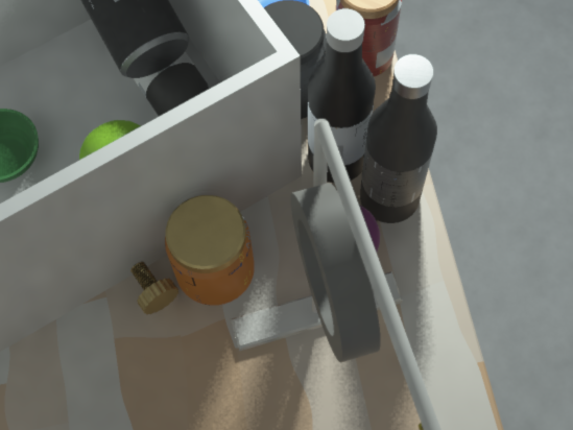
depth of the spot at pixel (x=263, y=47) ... 30.3 inches
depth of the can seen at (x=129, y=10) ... 33.7 inches
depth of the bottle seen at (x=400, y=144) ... 30.7 inches
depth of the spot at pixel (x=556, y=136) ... 74.3 inches
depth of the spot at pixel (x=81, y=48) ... 39.6 inches
